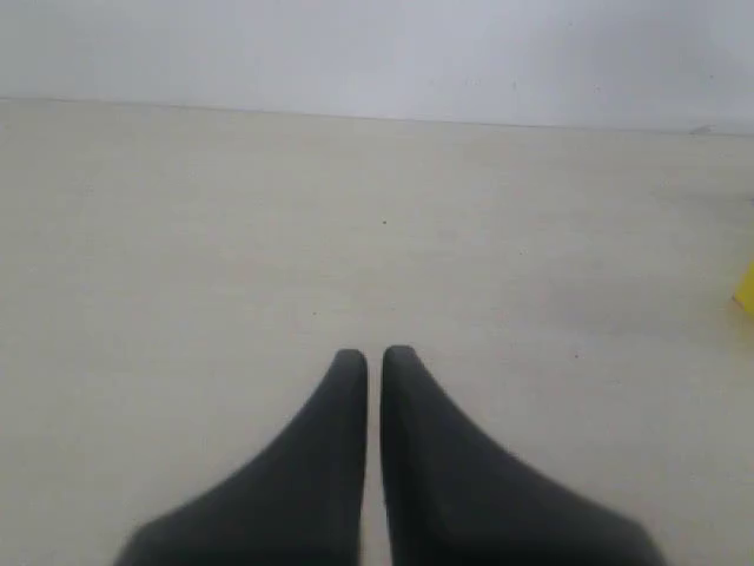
**For alignment with the cube at 745,287, what lateral step should the arm take? Answer in a sentence.**
The lateral shift required before the jaws line up with the cube at 745,287 is 265 mm to the right.

**what's the forward distance to the cube at 745,287 from the fingertips along the gripper's axis
Answer in a sentence.**
The gripper's remaining advance to be level with the cube at 745,287 is 287 mm.

